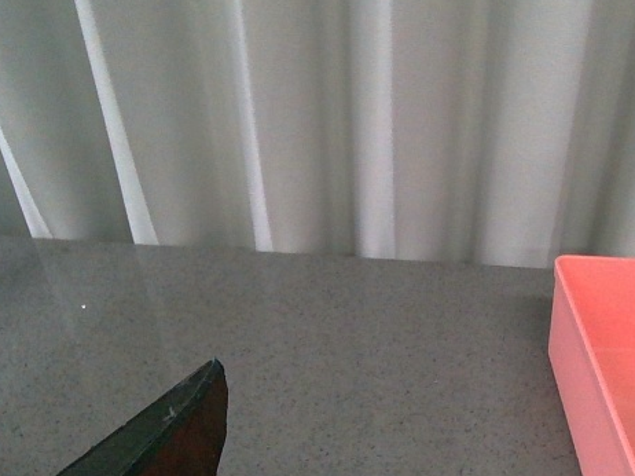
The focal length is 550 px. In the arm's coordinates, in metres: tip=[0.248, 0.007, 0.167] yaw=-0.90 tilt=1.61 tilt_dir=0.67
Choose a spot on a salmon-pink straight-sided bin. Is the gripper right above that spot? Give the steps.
Salmon-pink straight-sided bin: at (586, 401)
Spot straight below the gripper: below the picture
Offset right in the picture ≈ 0.130 m
Offset up in the picture ≈ 0.229 m
Picture right, in the arm's axes = (cos(yaw), sin(yaw)) = (cos(-0.90), sin(-0.90)) = (0.622, -0.783)
Picture up, in the arm's axes = (-sin(yaw), cos(yaw)) = (0.783, 0.622)
Move = offset right * picture right + offset up * picture up = 0.130 * (0.622, -0.783) + 0.229 * (0.783, 0.622) = (0.260, 0.041) m
Target = tip + move = (0.248, 0.007) + (0.260, 0.041) = (0.508, 0.048) m
Distance to move = sqrt(0.260^2 + 0.041^2) = 0.263 m
Lined up (within 0.02 m)? 0.263 >= 0.02, so no
